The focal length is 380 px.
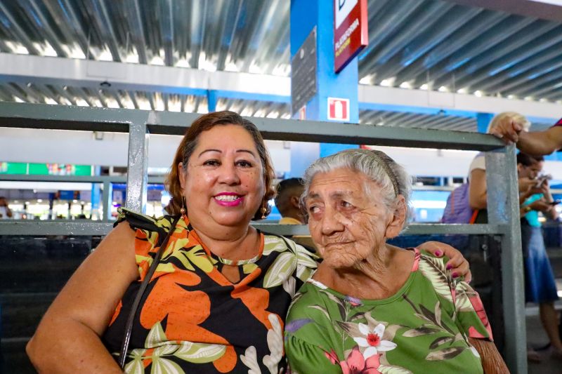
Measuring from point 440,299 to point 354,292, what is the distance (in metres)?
0.28

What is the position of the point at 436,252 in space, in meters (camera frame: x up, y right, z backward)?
(-0.24, 0.57, -1.41)

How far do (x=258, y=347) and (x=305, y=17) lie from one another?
404cm

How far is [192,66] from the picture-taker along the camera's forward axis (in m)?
7.21

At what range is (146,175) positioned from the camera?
1336 millimetres

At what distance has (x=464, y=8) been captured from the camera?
5129 millimetres

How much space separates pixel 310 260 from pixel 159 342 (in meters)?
0.60

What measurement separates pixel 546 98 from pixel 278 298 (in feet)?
33.8

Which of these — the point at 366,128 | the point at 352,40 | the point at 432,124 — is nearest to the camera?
the point at 366,128

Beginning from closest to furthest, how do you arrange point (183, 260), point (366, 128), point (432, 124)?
point (183, 260)
point (366, 128)
point (432, 124)

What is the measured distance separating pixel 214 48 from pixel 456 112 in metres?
5.65

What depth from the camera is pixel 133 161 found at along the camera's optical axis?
128 centimetres

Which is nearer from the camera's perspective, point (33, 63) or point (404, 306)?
point (404, 306)

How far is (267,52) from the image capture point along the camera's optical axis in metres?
6.61

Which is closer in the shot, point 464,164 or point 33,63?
point 33,63

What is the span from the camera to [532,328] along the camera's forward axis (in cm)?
289

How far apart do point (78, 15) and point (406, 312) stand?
5.98m

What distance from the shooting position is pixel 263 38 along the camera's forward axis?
237 inches

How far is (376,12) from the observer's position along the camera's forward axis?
16.9 feet

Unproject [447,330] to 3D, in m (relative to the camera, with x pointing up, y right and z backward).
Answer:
(-0.45, 0.53, -1.21)

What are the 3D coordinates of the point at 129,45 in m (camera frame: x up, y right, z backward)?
(2.36, -2.53, -6.43)

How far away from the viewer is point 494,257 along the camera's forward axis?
1659mm

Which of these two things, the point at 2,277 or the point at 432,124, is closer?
the point at 2,277
